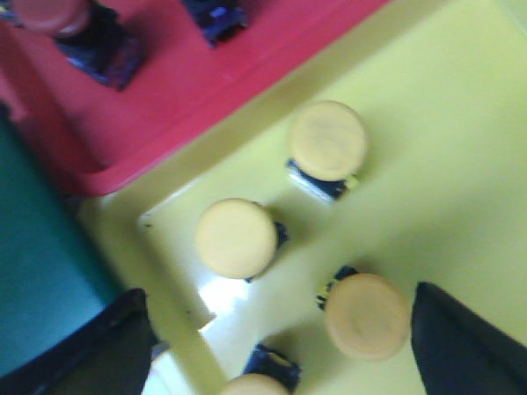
To push the yellow tray at (454, 207) off the nearer of the photo's left and right edges, which side of it do I poke, right or left?
Answer:
left
Which side edge, right or left, would the red tray at (97, 136) leave the frame through if it took the shortest horizontal path out?
Answer:
left
Which side of the image is free of the red tray at (97, 136), left or right?
Answer:
right
